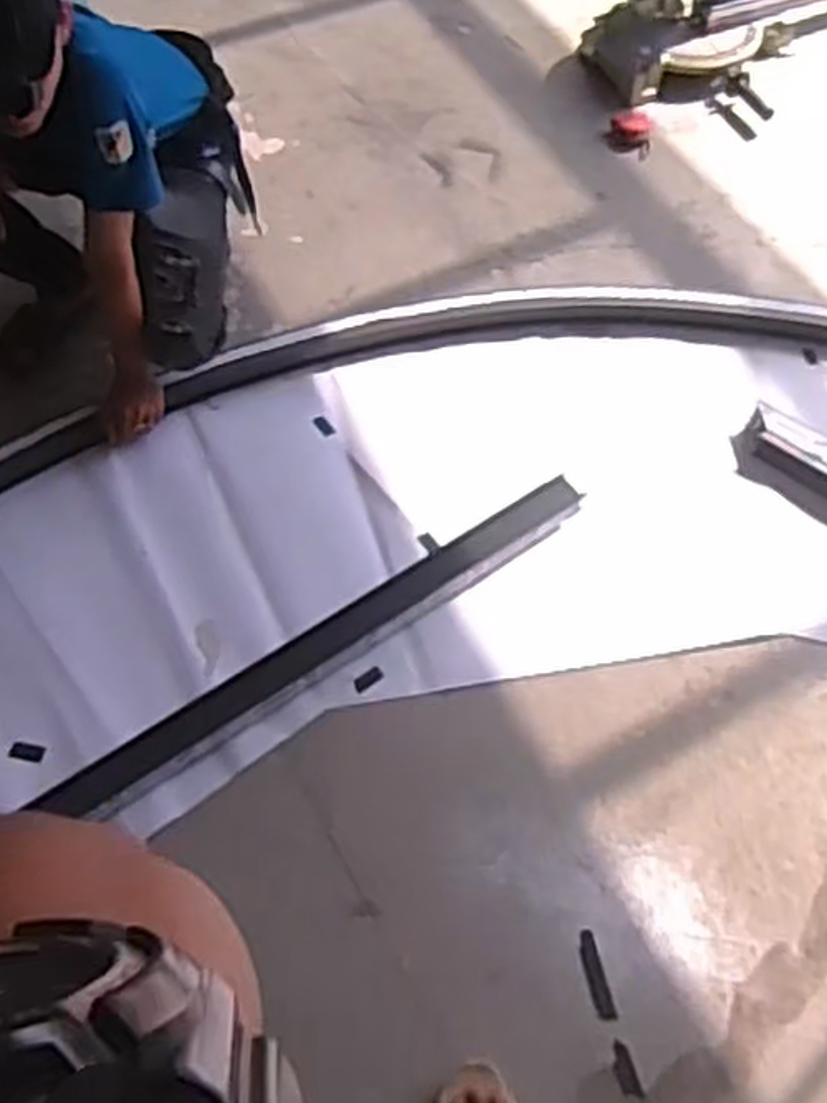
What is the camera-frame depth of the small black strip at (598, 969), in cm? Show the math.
Edge pixels: (581, 930), (610, 1022)
Real size across the line of sight ~ 12.3 cm
Size in the image = sqrt((610 - 581)**2 + (1022 - 930)**2) = 96 px
Focal length ~ 1090 px
Depth = focal length * real size / size in the image = 1090 * 12.3 / 96 = 139.7 cm
